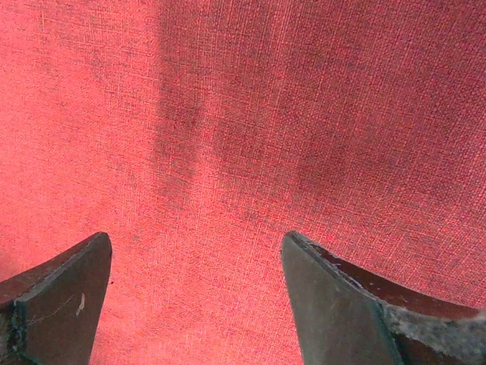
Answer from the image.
The gap between the jaw tips and the cloth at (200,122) is about 55 mm.
